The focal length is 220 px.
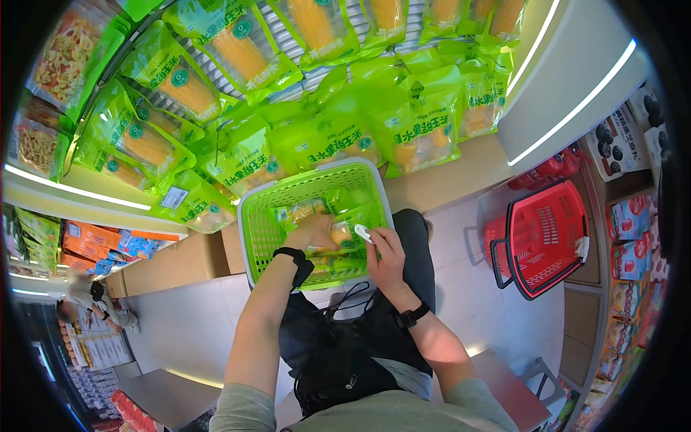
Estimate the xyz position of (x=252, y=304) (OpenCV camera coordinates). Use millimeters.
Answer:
(-143, 157, 317)

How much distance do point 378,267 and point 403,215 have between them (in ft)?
0.724

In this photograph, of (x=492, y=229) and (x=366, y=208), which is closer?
(x=366, y=208)

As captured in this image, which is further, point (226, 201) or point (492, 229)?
point (492, 229)

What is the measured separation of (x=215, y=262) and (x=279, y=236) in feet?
1.244

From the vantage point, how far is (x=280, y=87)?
37.4 centimetres

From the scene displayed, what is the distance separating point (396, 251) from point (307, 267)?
0.690 ft

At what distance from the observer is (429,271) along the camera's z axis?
52.2 centimetres

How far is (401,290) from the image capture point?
41.3cm

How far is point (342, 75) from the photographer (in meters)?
0.441

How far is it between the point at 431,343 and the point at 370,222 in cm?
34.0

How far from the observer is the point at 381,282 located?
1.337ft

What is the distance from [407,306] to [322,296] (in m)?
0.722

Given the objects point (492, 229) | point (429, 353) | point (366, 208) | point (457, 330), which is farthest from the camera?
point (457, 330)

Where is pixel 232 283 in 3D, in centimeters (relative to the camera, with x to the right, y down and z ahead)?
(-68.1, 47.5, 122.9)

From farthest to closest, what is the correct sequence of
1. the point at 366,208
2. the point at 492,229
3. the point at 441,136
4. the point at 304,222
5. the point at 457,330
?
the point at 457,330 → the point at 492,229 → the point at 366,208 → the point at 304,222 → the point at 441,136

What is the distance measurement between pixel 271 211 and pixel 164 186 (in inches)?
13.88

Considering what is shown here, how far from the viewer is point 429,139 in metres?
0.468

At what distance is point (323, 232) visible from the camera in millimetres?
550

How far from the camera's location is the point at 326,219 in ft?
1.881

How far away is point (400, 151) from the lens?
493mm

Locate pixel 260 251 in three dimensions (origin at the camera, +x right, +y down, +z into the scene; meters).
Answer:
(-0.226, 0.122, 0.590)
